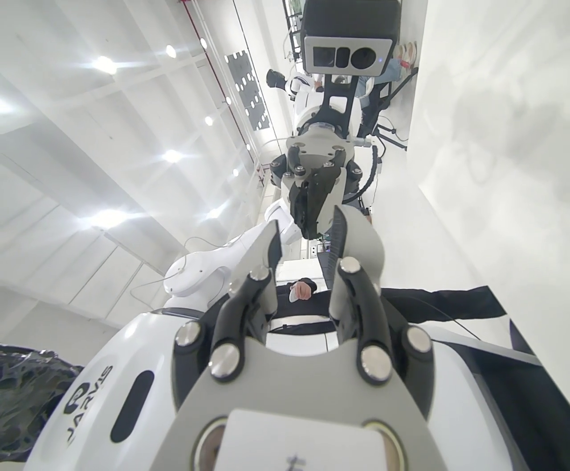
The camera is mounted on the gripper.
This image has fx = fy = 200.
> Give me the range from the camera to the spot at pixel (x=441, y=207). Reply in plain English.
In this image, the depth of the spot at pixel (x=441, y=207) is roughly 1.1 feet.
> Guess how far the spot at pixel (x=173, y=46) is from the lens. Reply in plain English.
The estimated depth of the spot at pixel (x=173, y=46) from the camera is 14.2 feet.
> How much is the distance from the spot at pixel (x=448, y=406) to the spot at pixel (x=111, y=22)? Reply in plain English.
The direct distance between the spot at pixel (x=448, y=406) and the spot at pixel (x=111, y=22) works out to 19.2 feet.
> How much is the distance from the spot at pixel (x=165, y=38) to the spot at pixel (x=173, y=46)? Reply in plain English.
Measured in 3D, the distance from the spot at pixel (x=165, y=38) to the spot at pixel (x=173, y=46) is 0.5 feet.
> depth from camera for the spot at pixel (x=353, y=58)
Reply in plain English.
The camera depth at the spot at pixel (x=353, y=58) is 0.5 feet.
> Camera distance of the spot at pixel (x=165, y=38)? Reply in plain English.
From where the picture was taken, the spot at pixel (x=165, y=38) is about 13.8 feet away.
> camera to the spot at pixel (x=224, y=128) distance pls
Reply in plain English.
The distance between the lens and the spot at pixel (x=224, y=128) is 18.1 feet.
